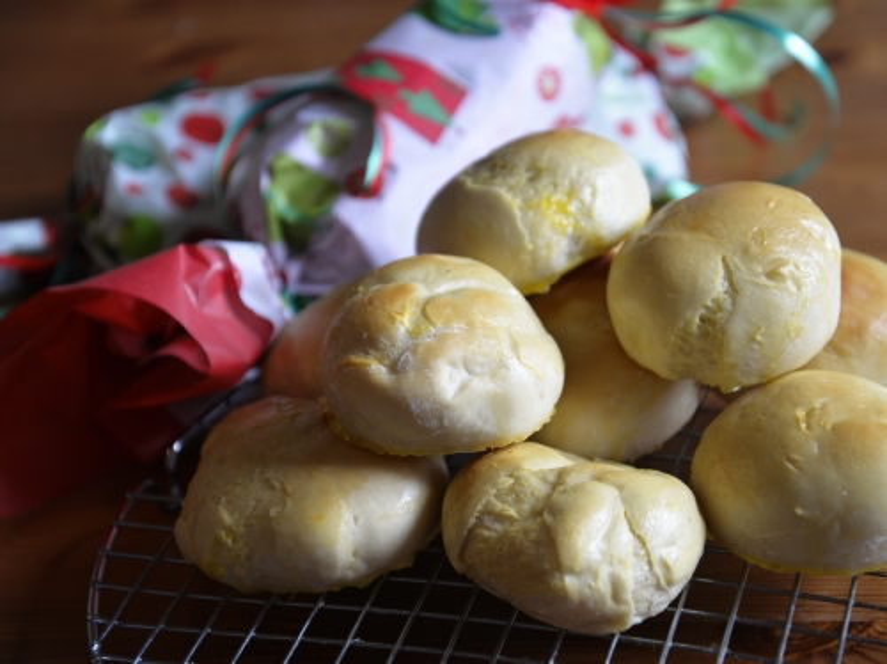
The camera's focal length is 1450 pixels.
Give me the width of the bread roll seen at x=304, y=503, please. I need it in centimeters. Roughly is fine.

8

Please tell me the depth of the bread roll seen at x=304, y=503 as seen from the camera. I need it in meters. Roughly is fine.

0.45

